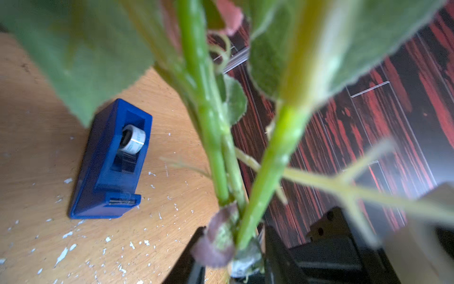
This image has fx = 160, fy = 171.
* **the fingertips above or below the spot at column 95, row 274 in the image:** above
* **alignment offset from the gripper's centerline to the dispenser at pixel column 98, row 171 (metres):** left: 0.17, down: 0.03
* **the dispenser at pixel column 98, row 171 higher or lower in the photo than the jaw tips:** higher
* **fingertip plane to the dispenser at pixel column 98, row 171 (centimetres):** 10
